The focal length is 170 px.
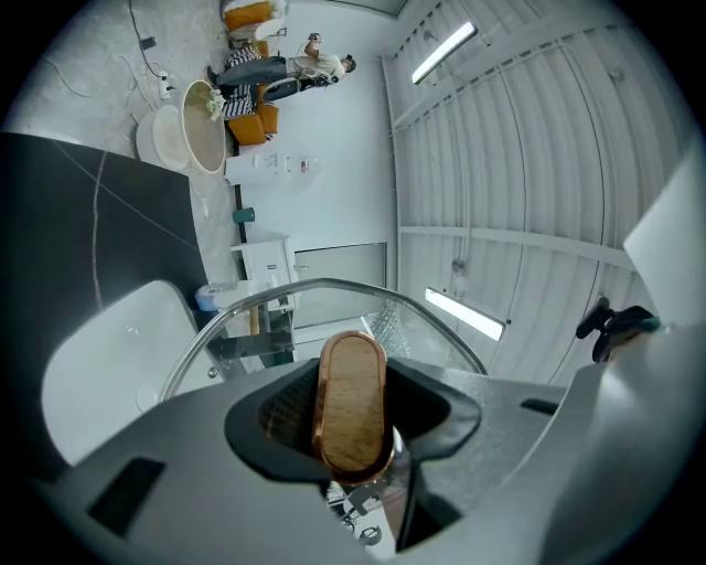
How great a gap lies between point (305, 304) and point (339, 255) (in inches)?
45.08

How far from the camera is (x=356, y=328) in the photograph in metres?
3.402

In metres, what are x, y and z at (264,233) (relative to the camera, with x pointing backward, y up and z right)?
(-2.454, 0.737, -1.394)

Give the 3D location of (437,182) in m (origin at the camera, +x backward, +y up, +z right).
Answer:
(-2.090, 1.428, 1.282)

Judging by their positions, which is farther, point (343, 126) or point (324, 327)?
point (324, 327)

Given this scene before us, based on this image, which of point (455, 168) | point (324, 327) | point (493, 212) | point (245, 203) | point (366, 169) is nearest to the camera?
point (493, 212)

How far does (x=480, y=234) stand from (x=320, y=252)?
7.829 ft

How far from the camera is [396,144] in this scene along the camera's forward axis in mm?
2441

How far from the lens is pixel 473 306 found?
1831 millimetres

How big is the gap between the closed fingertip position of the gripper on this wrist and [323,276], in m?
3.002

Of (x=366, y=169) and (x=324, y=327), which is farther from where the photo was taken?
(x=324, y=327)

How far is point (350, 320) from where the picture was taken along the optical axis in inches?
138.21

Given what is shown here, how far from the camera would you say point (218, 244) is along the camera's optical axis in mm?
1640

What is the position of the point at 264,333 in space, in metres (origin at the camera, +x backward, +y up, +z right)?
(-0.360, -0.131, -0.206)

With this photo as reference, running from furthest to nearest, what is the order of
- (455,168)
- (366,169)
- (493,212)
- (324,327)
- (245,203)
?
1. (324,327)
2. (366,169)
3. (245,203)
4. (455,168)
5. (493,212)

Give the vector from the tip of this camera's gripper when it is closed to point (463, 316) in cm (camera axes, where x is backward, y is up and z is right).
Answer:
(-150.6, -36.1, 125.1)

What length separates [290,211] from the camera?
2.490 m

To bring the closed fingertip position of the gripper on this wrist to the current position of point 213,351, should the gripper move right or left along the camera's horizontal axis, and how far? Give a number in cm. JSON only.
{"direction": "left", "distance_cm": 33.1}

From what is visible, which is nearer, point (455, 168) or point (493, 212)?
point (493, 212)

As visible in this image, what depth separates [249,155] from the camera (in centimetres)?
178.0

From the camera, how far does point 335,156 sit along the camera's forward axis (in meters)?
2.429

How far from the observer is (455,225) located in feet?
6.525

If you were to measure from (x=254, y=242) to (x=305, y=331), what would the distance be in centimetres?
194.6

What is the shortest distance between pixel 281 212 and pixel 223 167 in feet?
3.607

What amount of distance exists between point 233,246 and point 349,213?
1.914m

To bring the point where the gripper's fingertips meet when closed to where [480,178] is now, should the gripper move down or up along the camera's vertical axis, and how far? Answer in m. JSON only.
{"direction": "up", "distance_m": 1.210}

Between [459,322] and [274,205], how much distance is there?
130.57 inches
